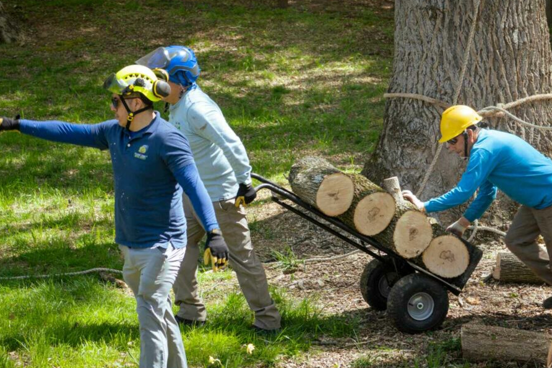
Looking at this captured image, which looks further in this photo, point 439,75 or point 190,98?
point 439,75

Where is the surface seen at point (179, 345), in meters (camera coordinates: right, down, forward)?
(-0.55, 0.92, 8.23)

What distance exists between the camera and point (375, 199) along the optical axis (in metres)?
9.61

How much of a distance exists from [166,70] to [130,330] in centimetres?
190

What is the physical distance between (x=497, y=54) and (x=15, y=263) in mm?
4694

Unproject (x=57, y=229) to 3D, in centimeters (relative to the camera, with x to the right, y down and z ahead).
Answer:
(-218, 46, 1436)

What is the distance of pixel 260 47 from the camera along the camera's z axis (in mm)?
25856

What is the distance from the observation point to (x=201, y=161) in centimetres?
968

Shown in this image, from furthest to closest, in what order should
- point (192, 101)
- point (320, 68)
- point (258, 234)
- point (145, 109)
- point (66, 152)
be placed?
1. point (320, 68)
2. point (66, 152)
3. point (258, 234)
4. point (192, 101)
5. point (145, 109)

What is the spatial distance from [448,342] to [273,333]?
123cm

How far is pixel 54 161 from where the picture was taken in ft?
58.7

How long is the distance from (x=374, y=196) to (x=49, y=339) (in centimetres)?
236

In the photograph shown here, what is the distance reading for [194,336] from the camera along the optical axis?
965 centimetres

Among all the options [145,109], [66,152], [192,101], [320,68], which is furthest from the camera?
[320,68]

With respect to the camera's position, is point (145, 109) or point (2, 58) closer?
point (145, 109)

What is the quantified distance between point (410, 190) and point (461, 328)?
12.3 ft

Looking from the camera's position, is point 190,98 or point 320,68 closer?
point 190,98

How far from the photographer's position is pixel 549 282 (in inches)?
405

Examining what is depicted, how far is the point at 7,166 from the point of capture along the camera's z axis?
57.4 ft

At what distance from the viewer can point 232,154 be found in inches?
368

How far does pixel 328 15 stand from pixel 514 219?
1895 centimetres

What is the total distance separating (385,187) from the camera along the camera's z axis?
33.2 feet

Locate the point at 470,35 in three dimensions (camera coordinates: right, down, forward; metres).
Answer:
(1.65, -1.26, 12.25)
